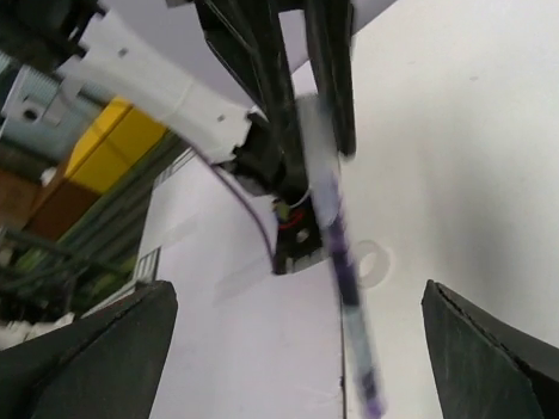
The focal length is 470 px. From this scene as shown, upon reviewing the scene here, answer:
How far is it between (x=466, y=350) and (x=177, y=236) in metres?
0.905

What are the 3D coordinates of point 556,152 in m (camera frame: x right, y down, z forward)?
(0.250, -0.052, 0.406)

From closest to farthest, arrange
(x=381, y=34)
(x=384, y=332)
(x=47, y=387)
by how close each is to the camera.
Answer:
(x=47, y=387)
(x=384, y=332)
(x=381, y=34)

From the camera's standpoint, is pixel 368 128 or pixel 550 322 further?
pixel 368 128

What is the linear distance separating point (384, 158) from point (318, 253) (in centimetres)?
14.7

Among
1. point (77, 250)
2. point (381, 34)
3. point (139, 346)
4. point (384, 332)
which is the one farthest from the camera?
point (77, 250)

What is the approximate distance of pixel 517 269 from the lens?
38.5 cm

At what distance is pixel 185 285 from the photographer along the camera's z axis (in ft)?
2.786

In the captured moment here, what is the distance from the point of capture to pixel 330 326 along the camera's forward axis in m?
0.527

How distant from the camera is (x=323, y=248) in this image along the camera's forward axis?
1.949 feet

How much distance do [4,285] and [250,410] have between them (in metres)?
2.643

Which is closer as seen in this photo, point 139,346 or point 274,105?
point 139,346

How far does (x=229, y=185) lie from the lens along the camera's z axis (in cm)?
86.1

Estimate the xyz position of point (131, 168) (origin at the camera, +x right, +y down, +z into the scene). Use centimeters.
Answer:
(-128.4, -34.9, 424.6)

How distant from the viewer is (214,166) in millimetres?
581

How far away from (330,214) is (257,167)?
41.5 centimetres

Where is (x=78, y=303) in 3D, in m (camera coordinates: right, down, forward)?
(-1.484, 0.702, 3.541)

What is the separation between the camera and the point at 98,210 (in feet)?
14.723

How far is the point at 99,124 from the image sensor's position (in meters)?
4.192

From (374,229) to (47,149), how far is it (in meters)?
4.767

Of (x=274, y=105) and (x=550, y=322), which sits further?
(x=550, y=322)

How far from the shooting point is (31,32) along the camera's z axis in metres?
0.424

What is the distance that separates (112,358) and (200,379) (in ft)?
2.045
